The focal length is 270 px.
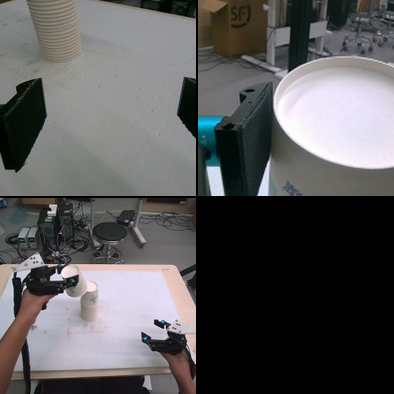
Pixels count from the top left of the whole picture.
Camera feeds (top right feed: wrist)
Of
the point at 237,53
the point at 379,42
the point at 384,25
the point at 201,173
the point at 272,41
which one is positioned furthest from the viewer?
the point at 384,25

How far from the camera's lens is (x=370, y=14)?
4119mm

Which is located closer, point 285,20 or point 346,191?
point 346,191

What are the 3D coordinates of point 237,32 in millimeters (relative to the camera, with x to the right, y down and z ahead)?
(-538, -617, 2570)

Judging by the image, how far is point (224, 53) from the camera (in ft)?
8.75

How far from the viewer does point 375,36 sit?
3.77 metres

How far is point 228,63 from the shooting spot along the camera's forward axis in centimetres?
256.7

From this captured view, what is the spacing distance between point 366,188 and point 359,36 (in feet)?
12.66

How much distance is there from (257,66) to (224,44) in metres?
0.40

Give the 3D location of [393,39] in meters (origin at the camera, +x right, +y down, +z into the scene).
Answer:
(1.410, -0.843, 3.716)

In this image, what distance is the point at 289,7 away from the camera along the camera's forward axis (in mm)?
2466

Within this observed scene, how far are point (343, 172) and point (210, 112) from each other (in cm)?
181.8

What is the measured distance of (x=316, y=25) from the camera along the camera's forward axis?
2.67 m

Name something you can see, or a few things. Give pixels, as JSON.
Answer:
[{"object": "white printed paper cup", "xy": [356, 136]}]

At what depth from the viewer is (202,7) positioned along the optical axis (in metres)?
2.51

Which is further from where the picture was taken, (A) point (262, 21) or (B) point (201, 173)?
(A) point (262, 21)

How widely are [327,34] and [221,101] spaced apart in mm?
2142

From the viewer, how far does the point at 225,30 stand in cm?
253.8
